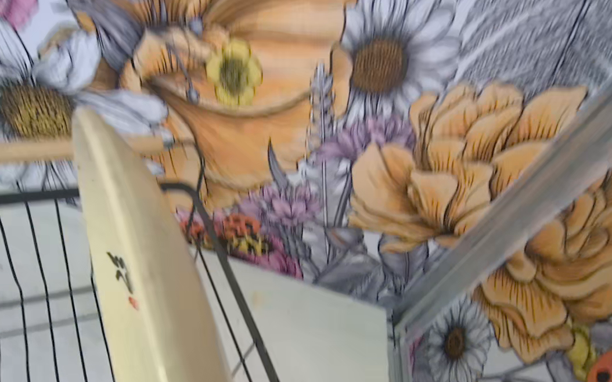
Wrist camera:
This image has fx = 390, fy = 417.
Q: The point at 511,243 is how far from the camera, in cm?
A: 49.5
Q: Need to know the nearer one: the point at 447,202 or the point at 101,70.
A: point at 101,70
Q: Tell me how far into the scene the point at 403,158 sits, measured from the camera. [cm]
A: 47.9
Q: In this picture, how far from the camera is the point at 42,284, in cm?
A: 43.2
